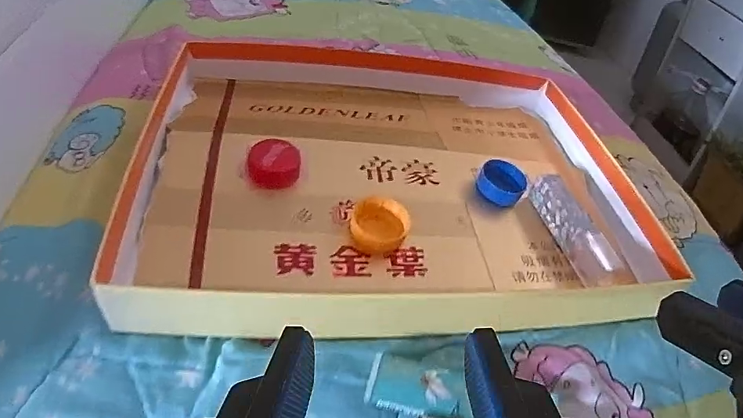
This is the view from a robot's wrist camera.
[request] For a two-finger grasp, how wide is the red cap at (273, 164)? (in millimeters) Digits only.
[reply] 29
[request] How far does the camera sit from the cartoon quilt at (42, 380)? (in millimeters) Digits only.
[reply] 155
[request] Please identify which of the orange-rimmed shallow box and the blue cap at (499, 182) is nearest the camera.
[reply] orange-rimmed shallow box
